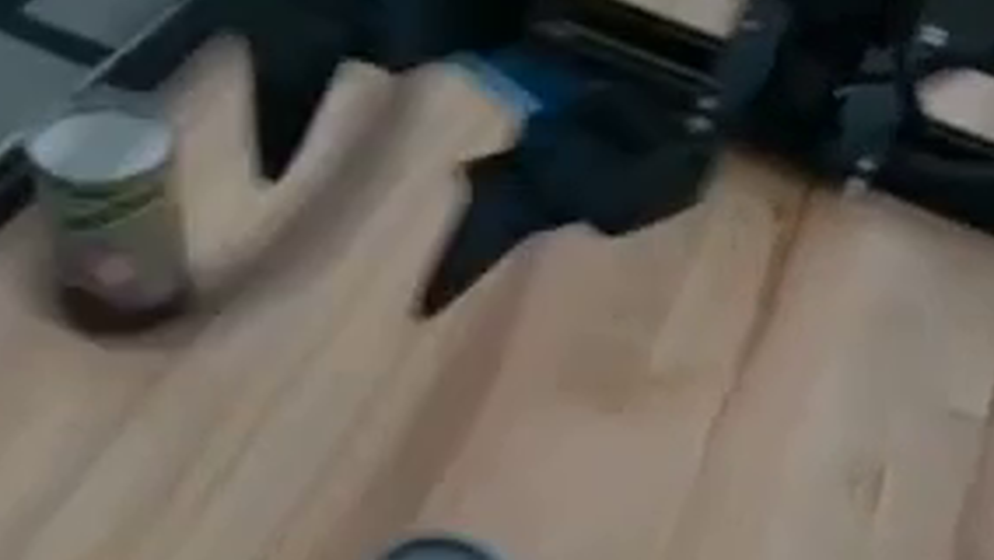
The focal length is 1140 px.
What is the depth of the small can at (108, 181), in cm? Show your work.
True size ≈ 11.4 cm
Endpoints: (86, 92), (144, 326)
Size in pixels = √((144 − 86)² + (326 − 92)²) = 241 px
Depth = focal length × true size ÷ size in pixels = 1140 × 11.4 ÷ 241 = 53.9 cm
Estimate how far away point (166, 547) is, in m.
0.506
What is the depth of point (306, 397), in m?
0.569
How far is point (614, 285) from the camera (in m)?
0.652
